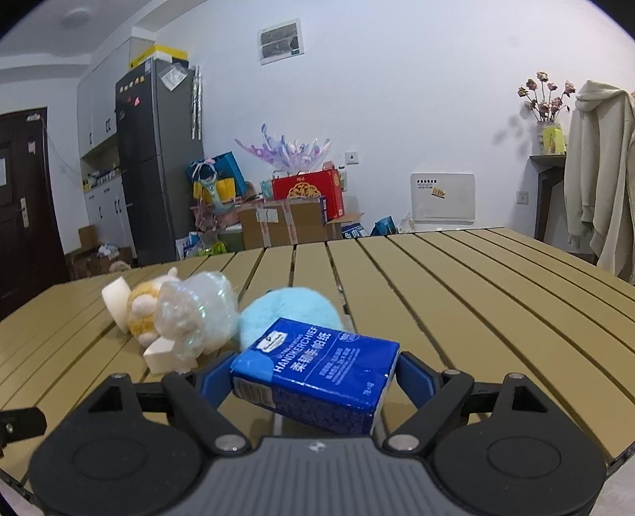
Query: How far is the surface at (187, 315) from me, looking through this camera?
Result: Roughly 0.18 m.
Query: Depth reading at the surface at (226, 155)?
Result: I'd estimate 1.93 m.
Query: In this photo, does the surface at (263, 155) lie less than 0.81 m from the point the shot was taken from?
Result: no
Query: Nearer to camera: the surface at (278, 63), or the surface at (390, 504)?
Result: Looks like the surface at (390, 504).
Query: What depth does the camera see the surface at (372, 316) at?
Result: 0.28 m, roughly.
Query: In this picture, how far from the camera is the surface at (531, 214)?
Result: Somewhere near 1.61 m.
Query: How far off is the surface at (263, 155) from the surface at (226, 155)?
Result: Roughly 0.31 m.
